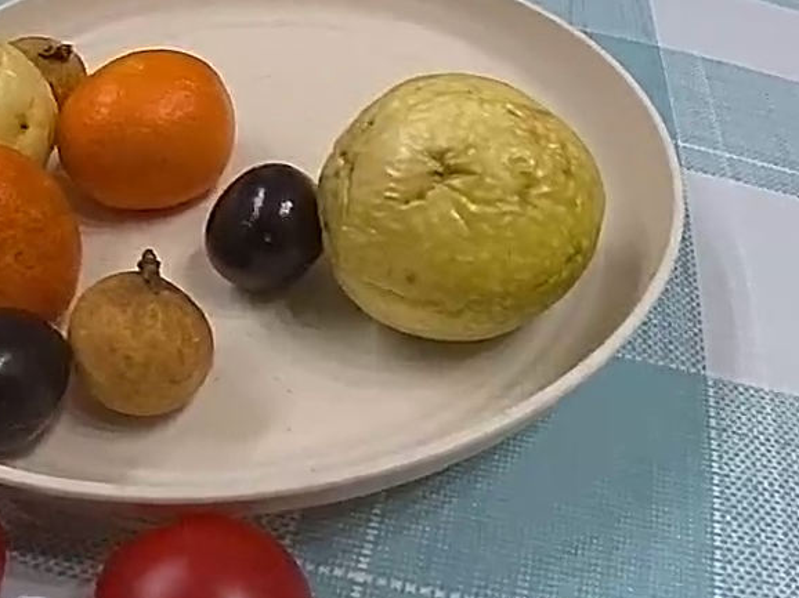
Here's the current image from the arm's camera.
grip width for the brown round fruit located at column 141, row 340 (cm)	2.3
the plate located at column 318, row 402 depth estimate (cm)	15.3
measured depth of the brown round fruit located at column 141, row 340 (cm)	13.5
